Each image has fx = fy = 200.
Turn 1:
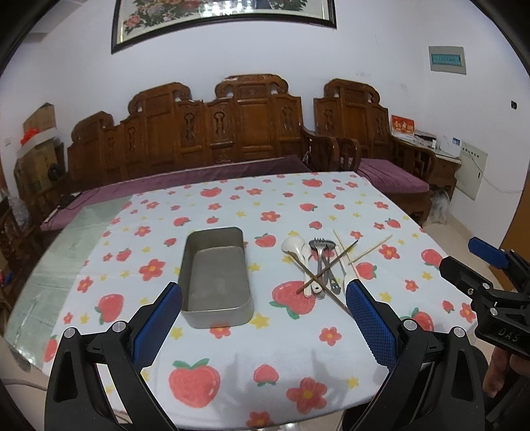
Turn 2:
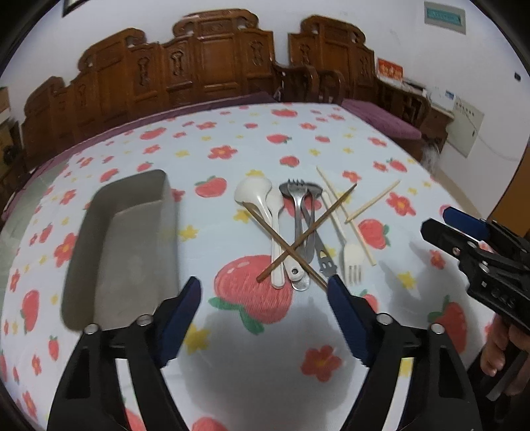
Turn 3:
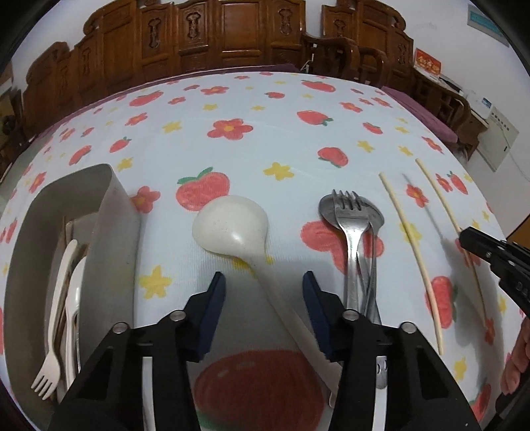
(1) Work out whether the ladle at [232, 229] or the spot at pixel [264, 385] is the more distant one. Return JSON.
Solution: {"value": "ladle at [232, 229]"}
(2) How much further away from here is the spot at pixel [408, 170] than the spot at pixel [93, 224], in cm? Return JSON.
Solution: {"value_cm": 6.9}
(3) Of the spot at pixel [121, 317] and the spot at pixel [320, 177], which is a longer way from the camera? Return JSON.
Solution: {"value": "spot at pixel [320, 177]"}
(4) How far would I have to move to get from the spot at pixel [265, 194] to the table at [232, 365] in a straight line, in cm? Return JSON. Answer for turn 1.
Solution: {"value_cm": 54.3}
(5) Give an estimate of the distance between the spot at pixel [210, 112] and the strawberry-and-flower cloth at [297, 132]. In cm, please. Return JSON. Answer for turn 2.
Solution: {"value_cm": 30.2}
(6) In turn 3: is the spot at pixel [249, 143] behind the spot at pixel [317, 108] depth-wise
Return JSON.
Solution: {"value": false}
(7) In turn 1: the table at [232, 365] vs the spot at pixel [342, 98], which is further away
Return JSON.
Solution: {"value": "spot at pixel [342, 98]"}
